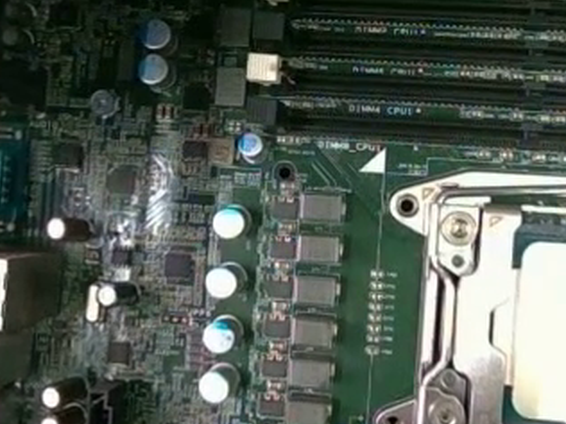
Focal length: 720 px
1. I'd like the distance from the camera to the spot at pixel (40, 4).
~19.5 cm.
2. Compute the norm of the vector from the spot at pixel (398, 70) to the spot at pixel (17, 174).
~10.4 cm.
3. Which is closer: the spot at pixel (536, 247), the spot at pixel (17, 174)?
The spot at pixel (536, 247).
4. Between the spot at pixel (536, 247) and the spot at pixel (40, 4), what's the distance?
~14.4 cm.
